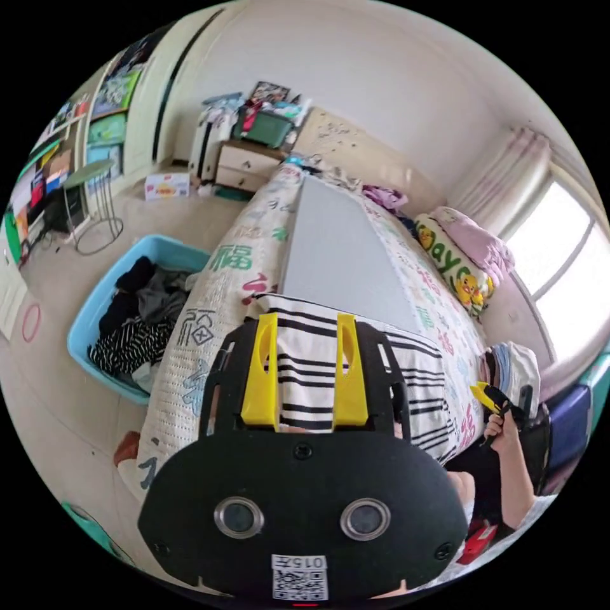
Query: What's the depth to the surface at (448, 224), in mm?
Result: Estimated at 1229 mm.
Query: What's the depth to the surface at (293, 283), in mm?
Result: Estimated at 410 mm.
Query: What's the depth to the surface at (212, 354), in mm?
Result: Estimated at 254 mm.
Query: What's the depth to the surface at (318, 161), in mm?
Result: Estimated at 1343 mm.
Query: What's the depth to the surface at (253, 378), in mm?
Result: Estimated at 76 mm.
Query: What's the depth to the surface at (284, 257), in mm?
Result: Estimated at 474 mm.
